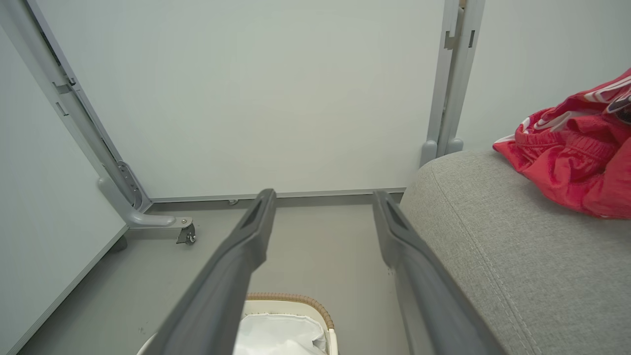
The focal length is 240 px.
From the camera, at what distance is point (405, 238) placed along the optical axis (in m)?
0.081

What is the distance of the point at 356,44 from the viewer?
21.86 inches

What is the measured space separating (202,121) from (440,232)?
2.224 feet

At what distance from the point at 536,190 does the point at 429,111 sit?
0.410 metres

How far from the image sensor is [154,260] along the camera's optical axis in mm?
759

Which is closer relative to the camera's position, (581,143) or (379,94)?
(581,143)

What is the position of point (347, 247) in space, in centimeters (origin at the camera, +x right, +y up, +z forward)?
(9.2, -15.3, 71.3)

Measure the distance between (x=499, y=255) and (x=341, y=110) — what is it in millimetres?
512

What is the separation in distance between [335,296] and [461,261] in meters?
0.386

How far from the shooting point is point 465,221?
0.966ft

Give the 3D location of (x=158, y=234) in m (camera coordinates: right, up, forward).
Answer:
(-0.559, -0.138, 0.836)

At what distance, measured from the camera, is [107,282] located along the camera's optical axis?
27.70 inches

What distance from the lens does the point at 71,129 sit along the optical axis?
61.0 centimetres

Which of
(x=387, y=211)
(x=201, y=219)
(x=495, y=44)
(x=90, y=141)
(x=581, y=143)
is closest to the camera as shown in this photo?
(x=387, y=211)

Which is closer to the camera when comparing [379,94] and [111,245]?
[379,94]

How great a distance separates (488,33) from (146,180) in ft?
3.560

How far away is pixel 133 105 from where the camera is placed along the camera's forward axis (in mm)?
683

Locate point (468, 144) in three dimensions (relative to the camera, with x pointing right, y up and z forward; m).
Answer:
(0.428, 0.145, 0.670)

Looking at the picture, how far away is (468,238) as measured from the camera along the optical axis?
0.278 m

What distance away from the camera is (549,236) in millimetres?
232

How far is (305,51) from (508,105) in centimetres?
53.0

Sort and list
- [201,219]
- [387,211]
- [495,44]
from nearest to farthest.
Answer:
[387,211], [495,44], [201,219]

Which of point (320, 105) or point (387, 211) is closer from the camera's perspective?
point (387, 211)
